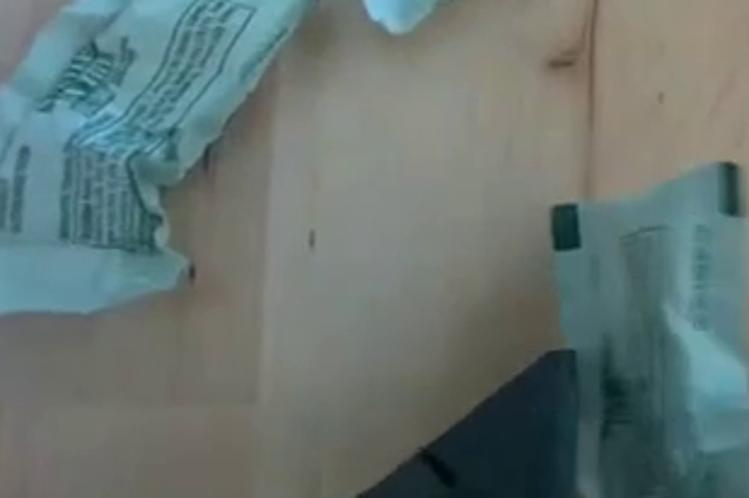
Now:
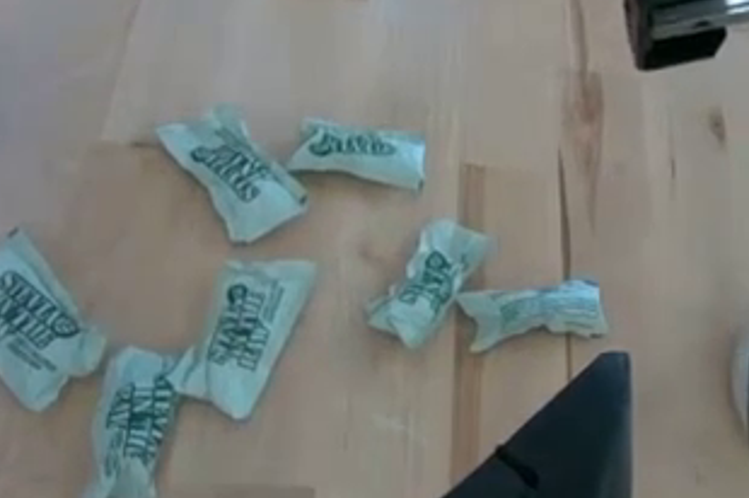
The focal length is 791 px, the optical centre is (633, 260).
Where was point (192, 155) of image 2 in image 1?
out of view
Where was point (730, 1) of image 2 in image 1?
out of view
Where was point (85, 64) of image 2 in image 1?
out of view
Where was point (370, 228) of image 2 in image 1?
out of view
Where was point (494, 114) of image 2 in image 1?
out of view
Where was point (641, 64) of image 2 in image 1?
out of view
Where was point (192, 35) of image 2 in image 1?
out of view
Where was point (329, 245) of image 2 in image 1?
out of view
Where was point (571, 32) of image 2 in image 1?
out of view
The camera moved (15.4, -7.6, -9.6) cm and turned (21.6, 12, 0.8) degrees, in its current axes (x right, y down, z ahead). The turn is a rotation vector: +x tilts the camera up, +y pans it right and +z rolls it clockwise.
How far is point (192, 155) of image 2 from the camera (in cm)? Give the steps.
Match in image 1: out of view, so can't triangulate
Depth by eye: about 28.8 cm
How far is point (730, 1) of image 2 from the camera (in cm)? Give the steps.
Match in image 1: out of view, so can't triangulate
Depth by eye: about 21.6 cm
